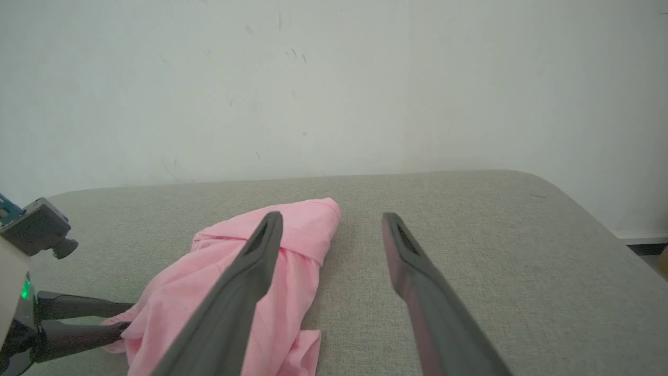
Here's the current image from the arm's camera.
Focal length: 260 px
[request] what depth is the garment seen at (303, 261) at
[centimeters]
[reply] 24.8 cm.
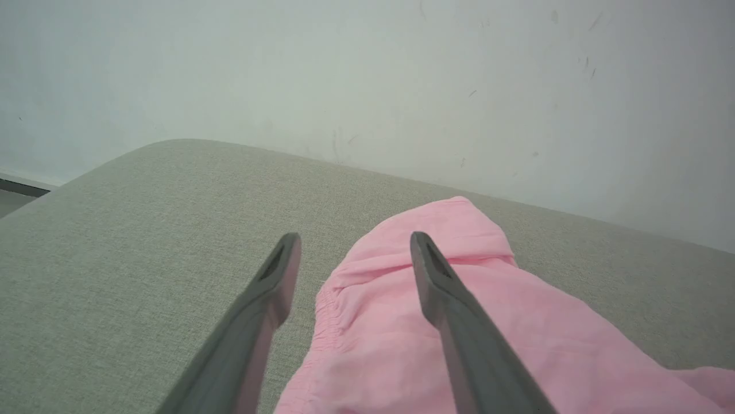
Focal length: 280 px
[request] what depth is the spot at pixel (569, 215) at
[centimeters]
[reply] 42.5 cm.
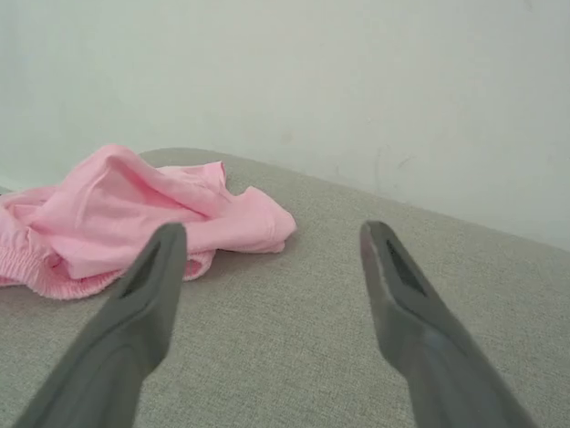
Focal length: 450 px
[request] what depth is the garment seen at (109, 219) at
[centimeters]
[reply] 29.7 cm.
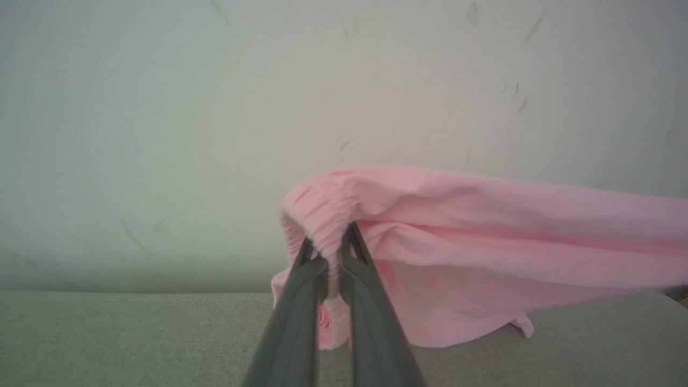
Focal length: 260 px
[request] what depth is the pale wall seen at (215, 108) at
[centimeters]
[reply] 23.8 cm.
